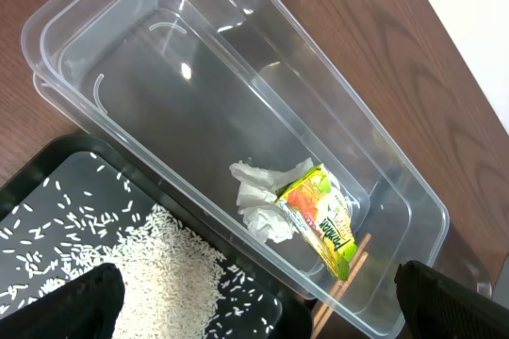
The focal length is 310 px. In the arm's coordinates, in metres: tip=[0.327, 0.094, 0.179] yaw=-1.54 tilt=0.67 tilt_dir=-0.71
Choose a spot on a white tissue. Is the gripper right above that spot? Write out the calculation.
White tissue: pixel (265, 220)
Spot straight below the gripper: (154, 213)
Error right in the image ~ 0.085 m
Error up in the image ~ -0.006 m
Image right, in the arm's axes = (cos(yaw), sin(yaw)) = (cos(-1.54), sin(-1.54)) = (0.031, -1.000)
Image up, in the arm's axes = (-sin(yaw), cos(yaw)) = (1.000, 0.031)
Move = error right * image right + error up * image up = 0.085 * (0.031, -1.000) + (-0.006) * (1.000, 0.031) = (-0.003, -0.085) m
Goal = tip + move = (0.327, 0.094) + (-0.003, -0.085) = (0.324, 0.009) m
Length of the move = sqrt((-0.003)**2 + (-0.085)**2) = 0.085 m
Lined up (within 0.02 m)? 0.085 >= 0.02, so no
